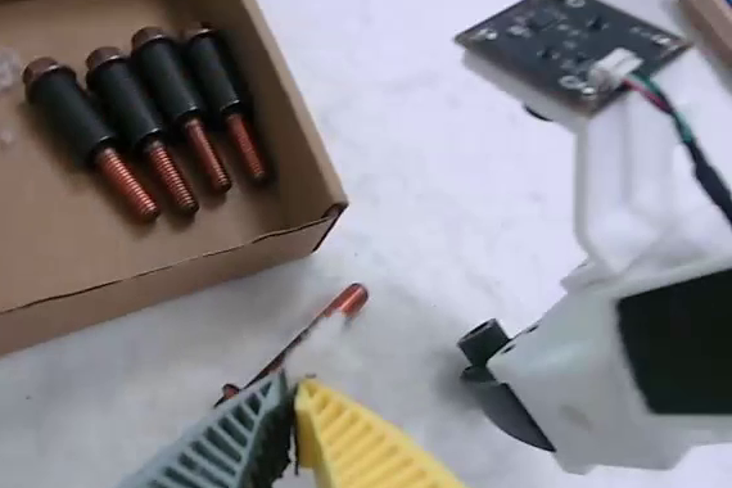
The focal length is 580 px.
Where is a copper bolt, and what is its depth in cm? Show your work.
Position in the image: (108, 161)
Opposite edges: (100, 152), (152, 219)
Size in the image = √((152 − 100)² + (219 − 152)²) = 85 px
Physical size ≈ 3.5 cm
Depth = focal length × physical size / size in the image = 580 × 3.5 / 85 = 23.9 cm
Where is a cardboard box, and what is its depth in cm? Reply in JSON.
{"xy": [28, 256], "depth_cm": 23.4}
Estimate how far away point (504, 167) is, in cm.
29.7
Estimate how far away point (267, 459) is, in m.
0.11
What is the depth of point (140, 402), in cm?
21.4
